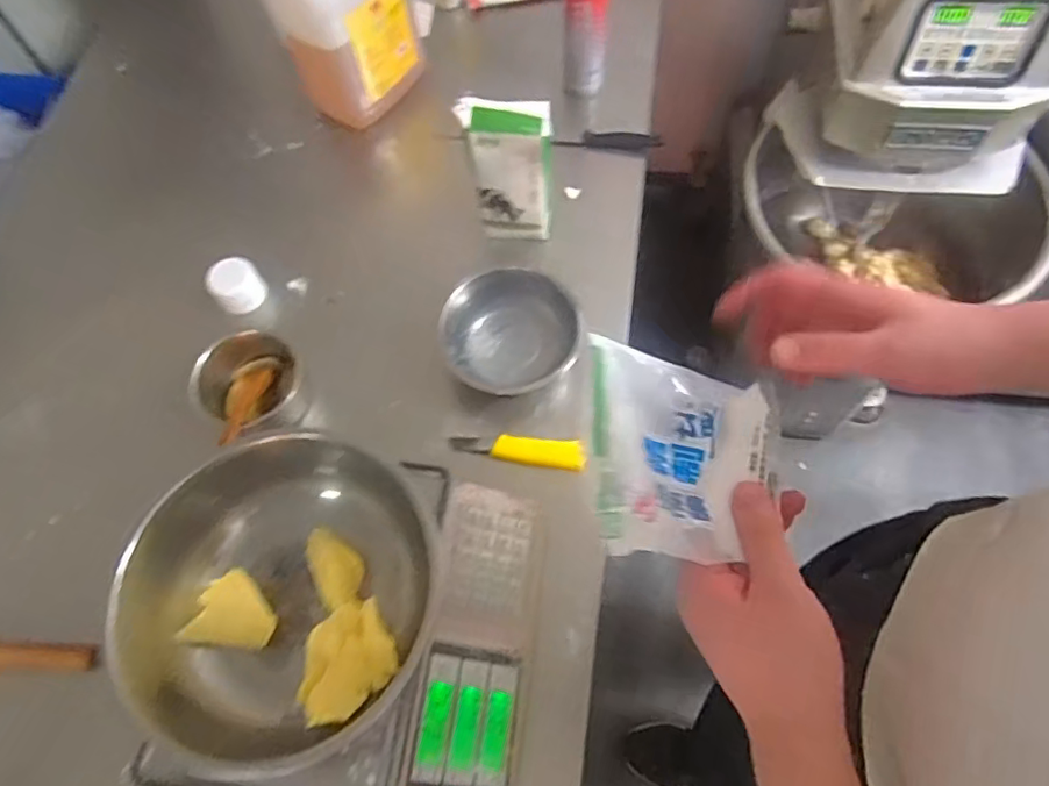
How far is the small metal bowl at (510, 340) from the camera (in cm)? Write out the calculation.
Edge pixels: (439, 331), (582, 331)
Physical size ~ 18.6 cm
Size in pixels = 582 - 439 = 143 px
Focal length ~ 670 px
Depth = focal length * physical size / size in pixels = 670 * 18.6 / 143 = 87.1 cm
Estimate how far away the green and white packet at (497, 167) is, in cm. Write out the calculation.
Edge pixels: (502, 101), (502, 237)
Physical size ~ 18.5 cm
Size in pixels = 237 - 101 = 136 px
Depth = focal length * physical size / size in pixels = 670 * 18.5 / 136 = 91.1 cm
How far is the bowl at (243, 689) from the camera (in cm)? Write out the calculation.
Edge pixels: (269, 435), (269, 777)
Physical size ~ 32.3 cm
Size in pixels = 777 - 435 = 342 px
Depth = focal length * physical size / size in pixels = 670 * 32.3 / 342 = 63.3 cm
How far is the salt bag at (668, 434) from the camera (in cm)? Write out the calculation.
Edge pixels: (614, 340), (614, 556)
Physical size ~ 12.5 cm
Size in pixels = 556 - 340 = 216 px
Depth = focal length * physical size / size in pixels = 670 * 12.5 / 216 = 38.8 cm
